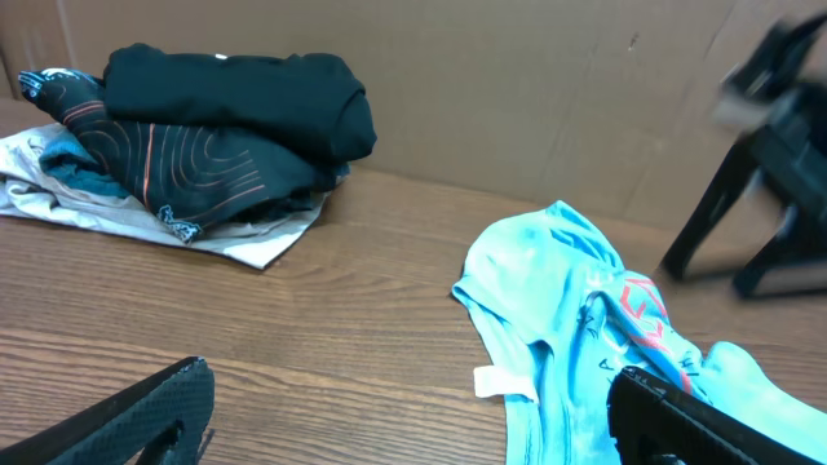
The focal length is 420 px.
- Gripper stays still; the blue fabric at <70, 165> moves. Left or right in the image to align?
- Right
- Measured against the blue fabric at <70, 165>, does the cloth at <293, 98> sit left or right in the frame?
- Right
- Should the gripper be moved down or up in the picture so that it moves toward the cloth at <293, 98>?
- Up
